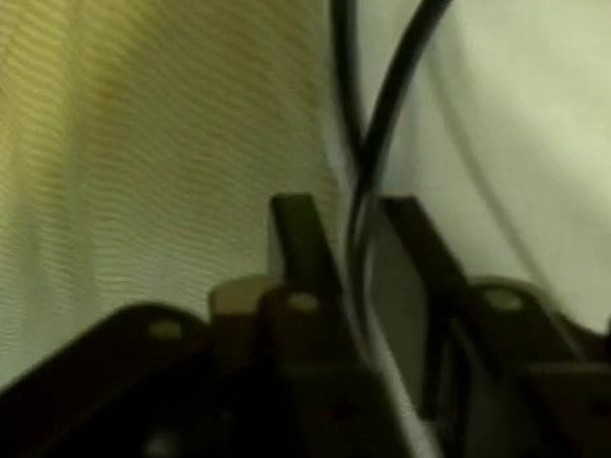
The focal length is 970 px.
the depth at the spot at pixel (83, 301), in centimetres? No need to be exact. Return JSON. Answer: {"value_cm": 72}
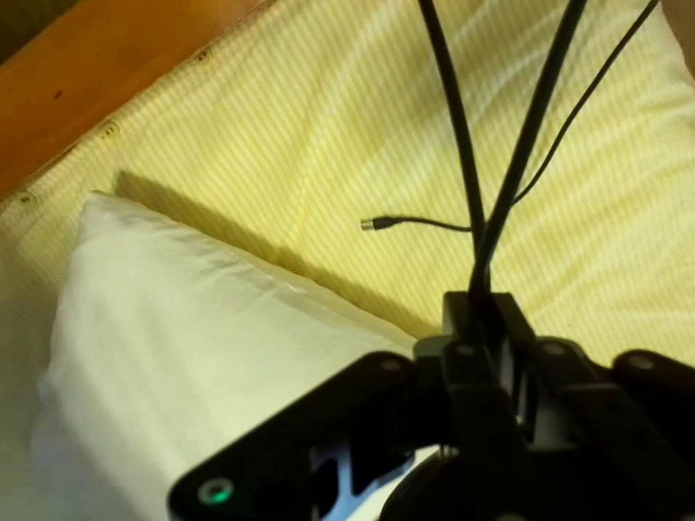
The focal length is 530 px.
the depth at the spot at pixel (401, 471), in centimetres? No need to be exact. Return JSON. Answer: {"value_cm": 12}
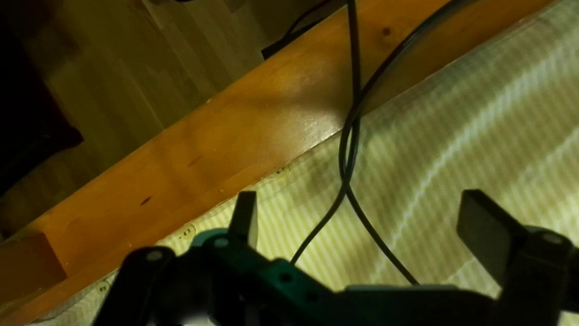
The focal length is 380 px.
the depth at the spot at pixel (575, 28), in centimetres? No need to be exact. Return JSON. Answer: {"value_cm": 29}
